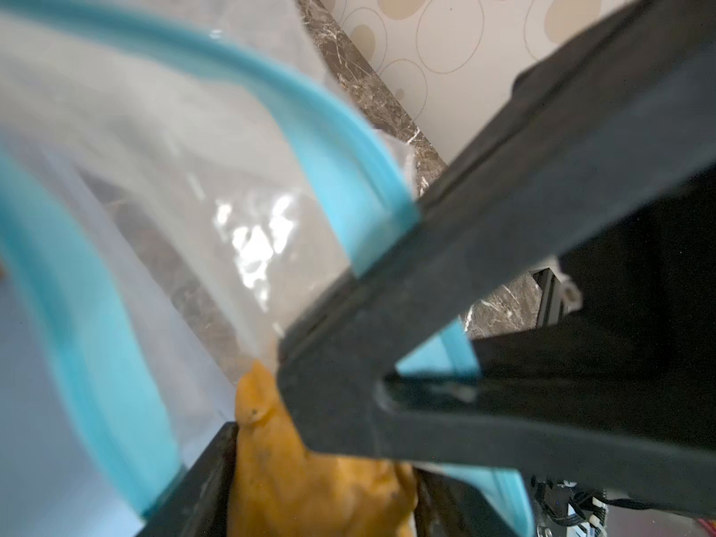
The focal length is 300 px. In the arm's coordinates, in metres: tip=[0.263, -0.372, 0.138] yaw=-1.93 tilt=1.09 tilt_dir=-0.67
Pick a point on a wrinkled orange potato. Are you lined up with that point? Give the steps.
Wrinkled orange potato: at (302, 493)
Where the gripper would land if lowered vertically: (227, 448)
Gap right in the image ≈ -0.017 m (measured in the arm's xy plane; from this camera angle, the point appears right of the landing spot)
Gap up in the image ≈ -0.012 m
Image right, in the arm's axes = (cos(yaw), sin(yaw)) = (cos(-1.93), sin(-1.93)) = (-0.352, -0.936)
Image up, in the arm's axes = (-sin(yaw), cos(yaw)) = (0.936, -0.352)
Move = gap right * image right + gap up * image up = -0.017 * (-0.352, -0.936) + (-0.012) * (0.936, -0.352) = (-0.005, 0.020) m
Target = tip + move = (0.263, -0.372) + (-0.005, 0.020) = (0.258, -0.352) m
Distance to move = sqrt((-0.005)^2 + 0.020^2) = 0.021 m
Lined up (within 0.02 m)? 0.021 >= 0.02, so no
